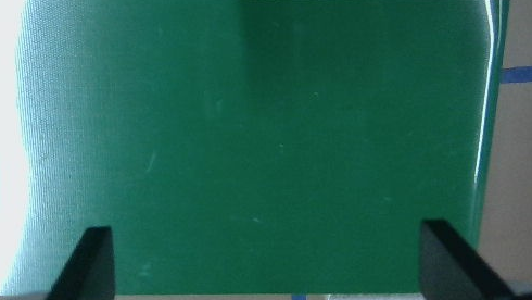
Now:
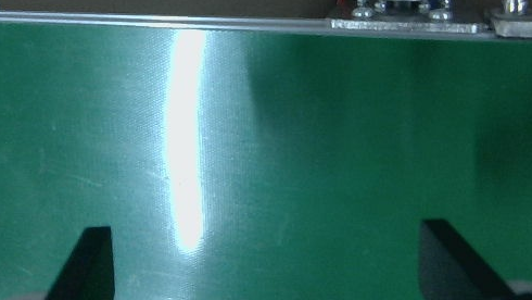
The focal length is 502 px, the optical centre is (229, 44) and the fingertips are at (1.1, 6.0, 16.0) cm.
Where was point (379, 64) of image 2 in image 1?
[265, 17]
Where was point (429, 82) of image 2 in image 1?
[299, 29]
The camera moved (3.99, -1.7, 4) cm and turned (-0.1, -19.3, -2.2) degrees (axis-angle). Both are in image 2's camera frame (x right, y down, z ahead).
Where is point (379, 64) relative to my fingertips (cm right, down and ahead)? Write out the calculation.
In image 1: (265, 17)
Lens distortion: small
Without the rotation = (265, 17) rotated by (0.1, 19.3, 2.2) degrees = (447, 19)
Shift in x = 447 - 379 = 68 px
Pixels from centre = 447 - 229 = 218 px
Depth = (focal length * move right - pixels from centre * move ahead) / shift = (502 * 3.99 - 218 * 4) / 68 = (2002.98 - 872) / 68 = 1130.98 / 68 = 16.6 cm
Right of the camera = (x - centre x) * depth / focal length = (379 - 229) * 16.6 / 502 = 5.0 cm
Down from the camera = (y - centre y) * depth / focal length = (64 - 44) * 16.6 / 502 = 0.7 cm
Offset = (right, down, depth) - fingertips = (5.0, 0.7, 16.6) - (1.1, 6.0, 16.0) = (3.9, -5.3, 0.6) cm
Would the fingertips close on that exact spot? no
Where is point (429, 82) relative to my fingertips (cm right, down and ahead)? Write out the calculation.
In image 1: (299, 29)
Lens distortion: small
Without the rotation = (299, 29) rotated by (0.1, 19.3, 2.2) degrees = (488, 33)
Shift in x = 488 - 429 = 59 px
Pixels from centre = 488 - 229 = 259 px
Depth = (focal length * move right - pixels from centre * move ahead) / shift = (502 * 3.99 - 259 * 4) / 59 = (2002.98 - 1036) / 59 = 966.98 / 59 = 16.4 cm
Right of the camera = (x - centre x) * depth / focal length = (429 - 229) * 16.4 / 502 = 6.5 cm
Down from the camera = (y - centre y) * depth / focal length = (82 - 44) * 16.4 / 502 = 1.2 cm
Offset = (right, down, depth) - fingertips = (6.5, 1.2, 16.4) - (1.1, 6.0, 16.0) = (5.4, -4.8, 0.4) cm
Would the fingertips close on that exact spot? no
